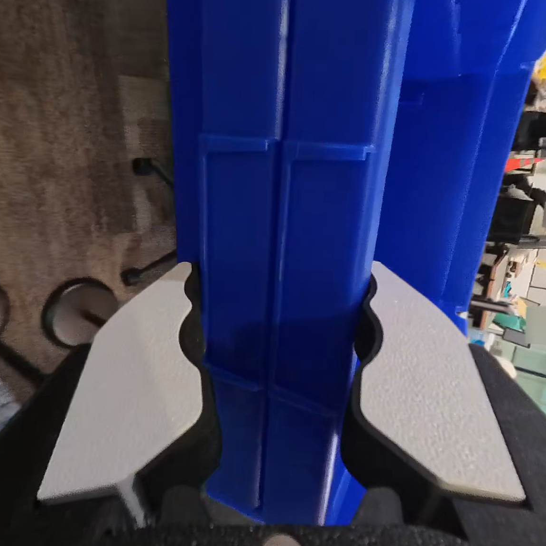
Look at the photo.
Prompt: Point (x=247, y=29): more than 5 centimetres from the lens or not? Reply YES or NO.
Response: YES

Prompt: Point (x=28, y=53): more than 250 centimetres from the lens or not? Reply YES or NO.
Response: NO

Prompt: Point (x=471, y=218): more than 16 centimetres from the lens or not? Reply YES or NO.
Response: YES

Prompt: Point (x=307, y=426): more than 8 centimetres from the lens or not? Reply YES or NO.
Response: YES

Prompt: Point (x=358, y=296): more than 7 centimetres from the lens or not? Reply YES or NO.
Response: YES

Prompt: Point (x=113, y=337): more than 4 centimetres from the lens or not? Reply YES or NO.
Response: YES

